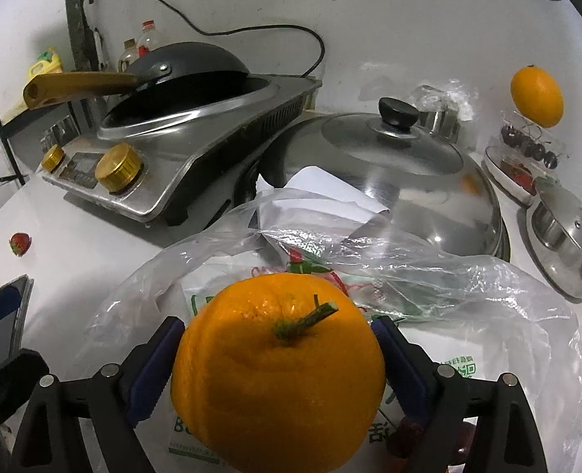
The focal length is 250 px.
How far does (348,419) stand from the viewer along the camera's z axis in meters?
0.063

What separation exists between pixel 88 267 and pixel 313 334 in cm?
24.7

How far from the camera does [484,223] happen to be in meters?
0.195

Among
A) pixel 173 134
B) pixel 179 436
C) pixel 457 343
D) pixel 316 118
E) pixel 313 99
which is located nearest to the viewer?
pixel 179 436

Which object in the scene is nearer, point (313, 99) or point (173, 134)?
point (173, 134)

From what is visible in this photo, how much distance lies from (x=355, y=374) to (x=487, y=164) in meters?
0.431

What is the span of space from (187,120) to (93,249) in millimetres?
173

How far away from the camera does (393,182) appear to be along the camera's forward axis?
194 millimetres

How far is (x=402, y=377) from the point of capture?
0.073 metres

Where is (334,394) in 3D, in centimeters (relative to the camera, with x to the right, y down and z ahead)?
(1.4, 4.7, 6.5)

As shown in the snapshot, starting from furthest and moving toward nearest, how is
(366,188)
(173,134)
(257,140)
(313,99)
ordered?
(313,99) → (257,140) → (173,134) → (366,188)

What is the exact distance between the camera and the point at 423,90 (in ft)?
0.986

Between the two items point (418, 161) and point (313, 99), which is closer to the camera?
point (418, 161)

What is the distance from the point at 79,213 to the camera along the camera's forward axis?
26.6 centimetres

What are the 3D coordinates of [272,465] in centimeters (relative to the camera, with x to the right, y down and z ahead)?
(-0.5, 7.2, 5.6)

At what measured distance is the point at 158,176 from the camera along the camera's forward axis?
0.556 feet

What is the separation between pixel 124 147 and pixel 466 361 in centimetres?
29.9

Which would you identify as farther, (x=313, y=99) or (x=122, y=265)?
(x=313, y=99)

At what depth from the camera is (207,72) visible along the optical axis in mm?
320

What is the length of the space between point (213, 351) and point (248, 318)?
0.61 inches

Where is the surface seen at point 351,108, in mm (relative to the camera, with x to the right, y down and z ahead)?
(127, -266, 471)

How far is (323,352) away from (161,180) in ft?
0.530

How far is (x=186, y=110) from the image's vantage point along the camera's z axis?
0.754 feet
